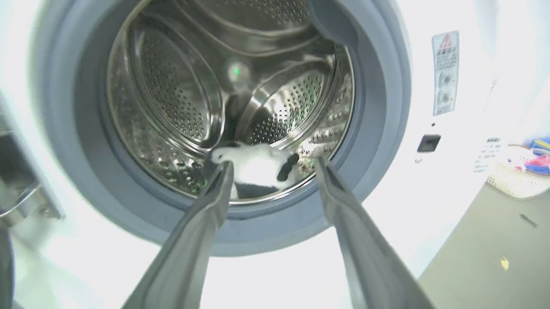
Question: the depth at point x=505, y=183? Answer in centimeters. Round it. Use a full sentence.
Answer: From the viewpoint of this photo, point x=505, y=183 is 87 cm away.

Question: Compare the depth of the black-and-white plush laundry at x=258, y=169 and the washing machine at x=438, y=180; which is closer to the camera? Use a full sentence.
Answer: Of the black-and-white plush laundry at x=258, y=169 and the washing machine at x=438, y=180, the camera is closer to the washing machine.

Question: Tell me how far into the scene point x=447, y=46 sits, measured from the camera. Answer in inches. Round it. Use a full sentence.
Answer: In this image, the depth of point x=447, y=46 is roughly 7 in.

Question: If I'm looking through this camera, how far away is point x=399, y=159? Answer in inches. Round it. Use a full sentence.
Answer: From the lens, point x=399, y=159 is about 9 in away.

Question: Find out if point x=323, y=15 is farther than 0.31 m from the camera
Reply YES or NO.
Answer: NO

